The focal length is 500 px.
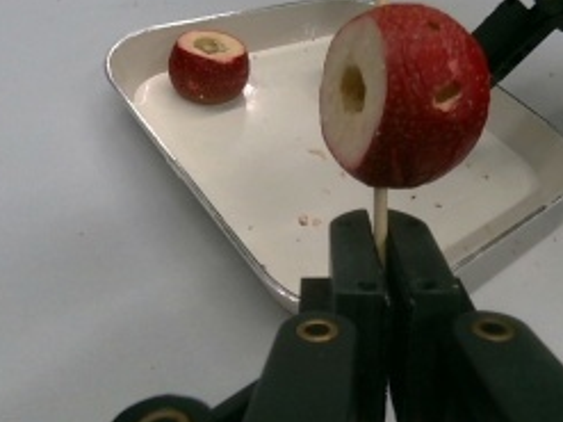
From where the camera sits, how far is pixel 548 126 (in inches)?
7.98

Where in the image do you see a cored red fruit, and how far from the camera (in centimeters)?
[406, 99], 7.0 centimeters

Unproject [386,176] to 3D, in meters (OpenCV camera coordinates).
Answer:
(0.017, -0.006, 0.080)

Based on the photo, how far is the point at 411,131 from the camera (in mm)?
72

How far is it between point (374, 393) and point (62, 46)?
20.3 centimetres

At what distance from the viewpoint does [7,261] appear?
14.5 cm

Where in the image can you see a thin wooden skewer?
(381,217)

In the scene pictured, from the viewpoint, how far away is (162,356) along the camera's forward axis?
0.433 feet

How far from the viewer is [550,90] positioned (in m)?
0.263

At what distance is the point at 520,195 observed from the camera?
0.195m

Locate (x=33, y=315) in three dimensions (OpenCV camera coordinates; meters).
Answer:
(-0.065, 0.028, 0.135)

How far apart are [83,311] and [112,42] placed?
13.6 centimetres

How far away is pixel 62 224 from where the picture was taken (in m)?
0.156

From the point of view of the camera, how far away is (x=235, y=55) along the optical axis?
7.61 inches

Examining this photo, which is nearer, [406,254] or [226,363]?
[406,254]

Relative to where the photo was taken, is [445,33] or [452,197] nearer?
[445,33]

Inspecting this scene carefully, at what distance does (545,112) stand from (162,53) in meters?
0.190

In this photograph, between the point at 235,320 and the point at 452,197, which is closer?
the point at 235,320

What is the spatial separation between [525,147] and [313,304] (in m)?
0.170
